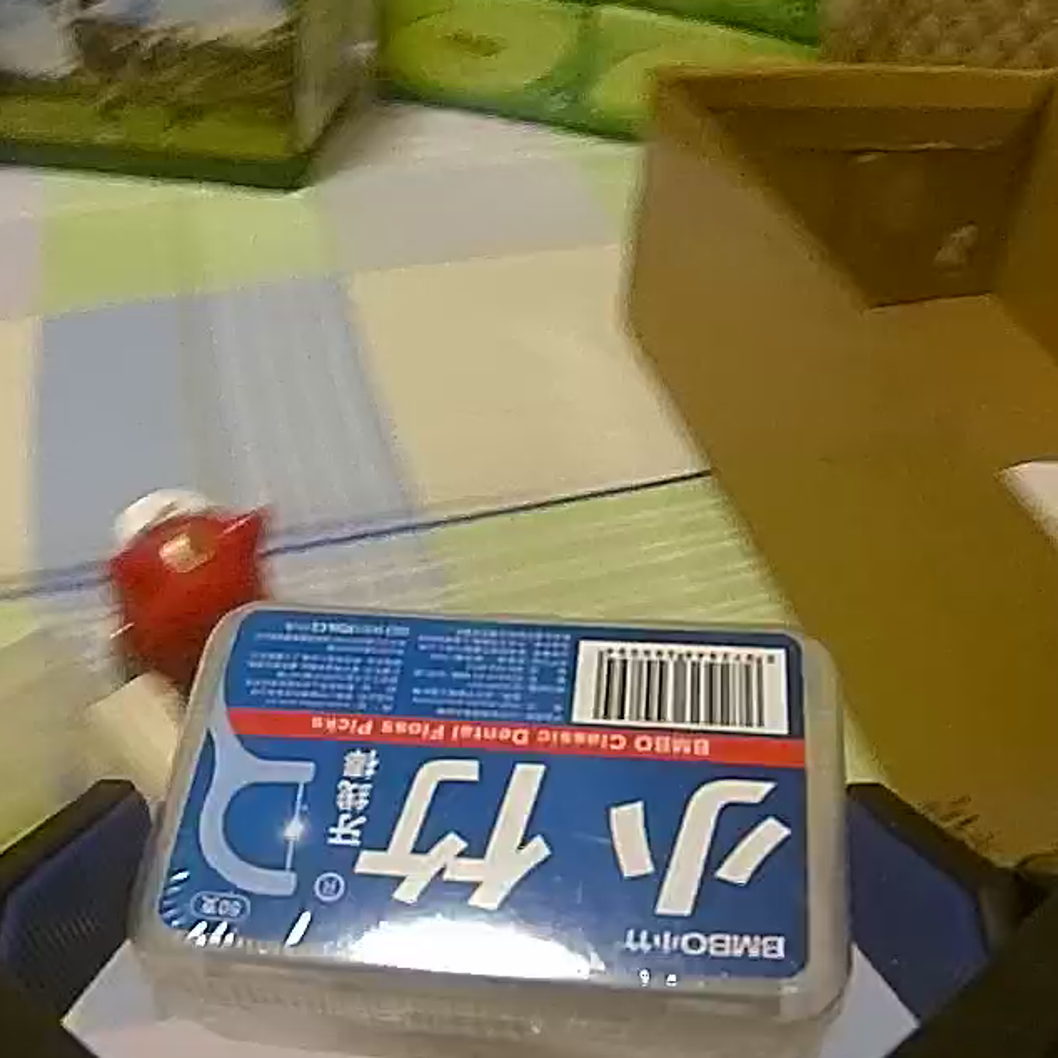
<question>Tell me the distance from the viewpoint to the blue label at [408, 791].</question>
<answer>Around 5.5in.</answer>
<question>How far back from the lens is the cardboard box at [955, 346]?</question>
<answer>Roughly 22.6in.</answer>
